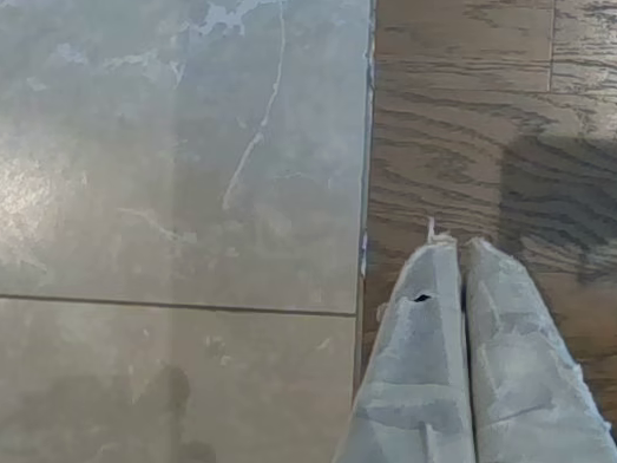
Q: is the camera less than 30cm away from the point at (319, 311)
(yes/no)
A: No.
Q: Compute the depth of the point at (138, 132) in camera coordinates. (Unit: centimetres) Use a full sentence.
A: The point at (138, 132) is at a depth of 58.8cm.
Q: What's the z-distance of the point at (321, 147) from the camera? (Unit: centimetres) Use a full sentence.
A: The z-distance from the camera to the point at (321, 147) is 57.0cm.
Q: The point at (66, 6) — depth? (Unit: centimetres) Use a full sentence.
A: The camera sees the point at (66, 6) at a depth of 59.5cm.
